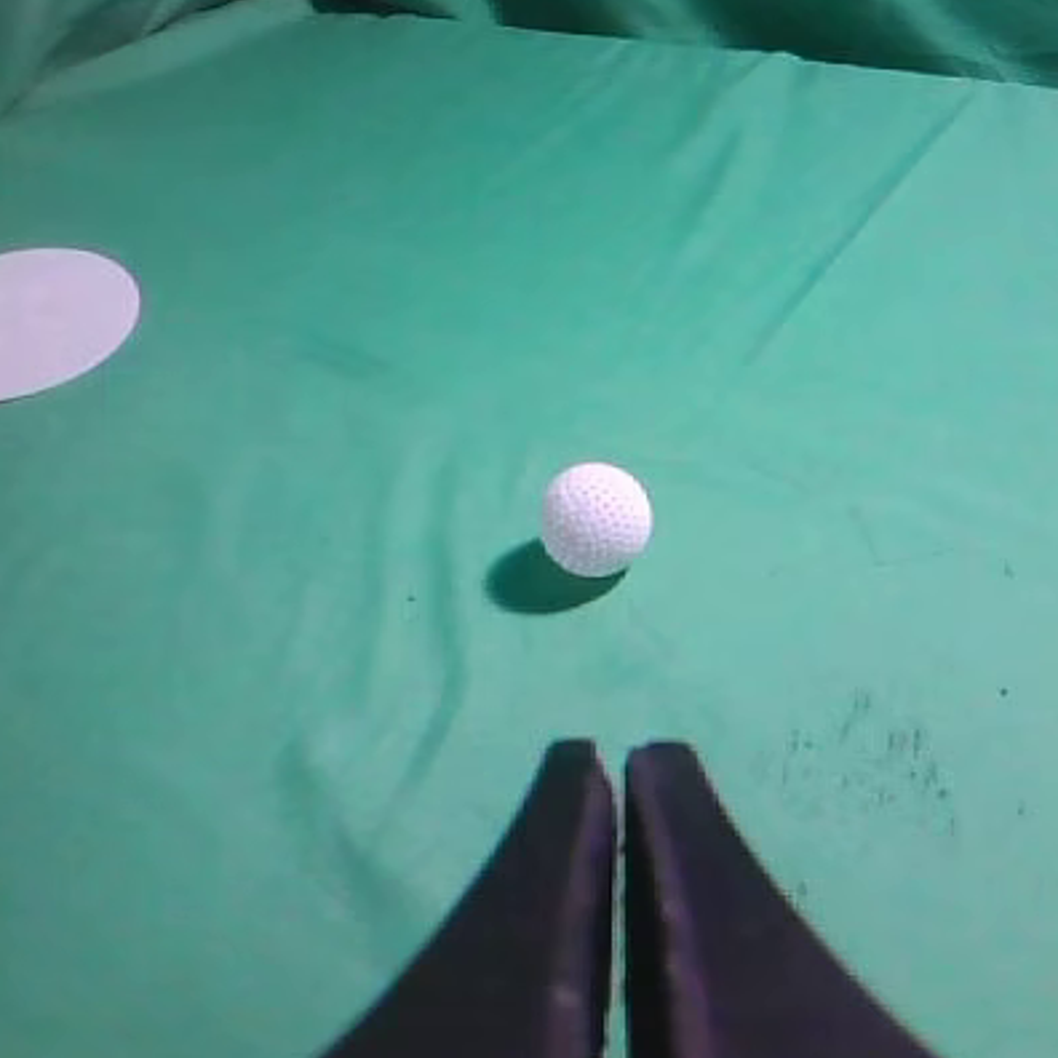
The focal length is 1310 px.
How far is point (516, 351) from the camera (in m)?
0.59
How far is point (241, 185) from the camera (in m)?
0.78
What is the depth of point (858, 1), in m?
0.80
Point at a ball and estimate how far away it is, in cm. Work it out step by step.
Position in the image: (591, 519)
Opposite edges: (597, 463), (597, 578)
Size in pixels = 578 - 463 = 115 px
True size: about 4.0 cm
Distance = focal length * true size / size in pixels = 1310 * 4.0 / 115 = 45.6 cm
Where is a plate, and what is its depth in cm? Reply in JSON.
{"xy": [14, 327], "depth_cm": 65.8}
